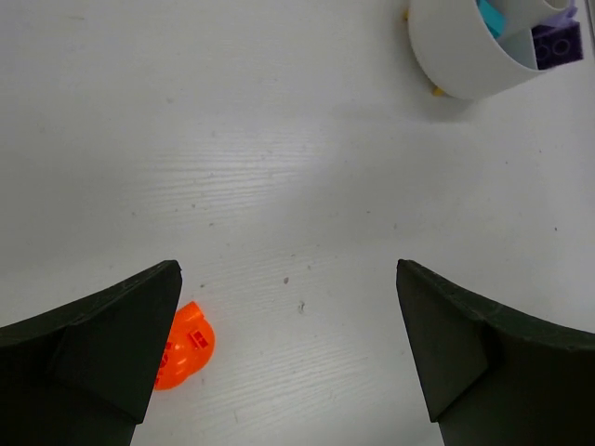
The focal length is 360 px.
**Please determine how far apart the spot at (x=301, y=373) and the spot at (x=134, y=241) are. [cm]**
17.4 cm

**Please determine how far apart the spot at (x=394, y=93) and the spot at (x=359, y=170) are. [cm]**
9.9 cm

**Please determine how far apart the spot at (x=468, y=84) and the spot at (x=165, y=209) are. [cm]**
31.2 cm

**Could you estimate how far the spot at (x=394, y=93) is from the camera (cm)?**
38.0 cm

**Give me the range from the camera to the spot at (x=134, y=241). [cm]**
26.5 cm

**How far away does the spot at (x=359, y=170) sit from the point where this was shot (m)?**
0.353 m

